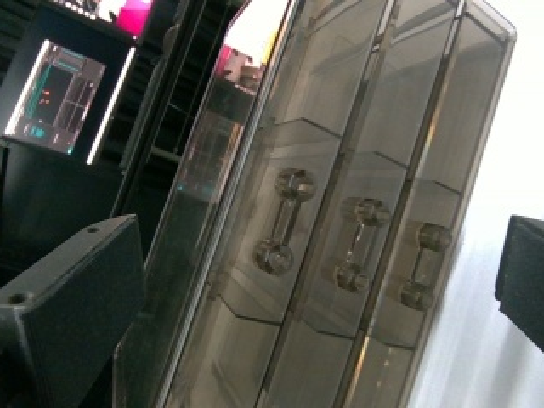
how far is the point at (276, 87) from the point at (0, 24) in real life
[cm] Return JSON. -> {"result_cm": 188.1}
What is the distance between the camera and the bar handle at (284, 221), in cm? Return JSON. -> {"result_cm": 12.4}
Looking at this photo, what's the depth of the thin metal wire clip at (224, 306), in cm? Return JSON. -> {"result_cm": null}
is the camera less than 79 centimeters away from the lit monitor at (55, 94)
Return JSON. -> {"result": false}
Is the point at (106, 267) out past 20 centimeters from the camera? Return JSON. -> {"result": false}
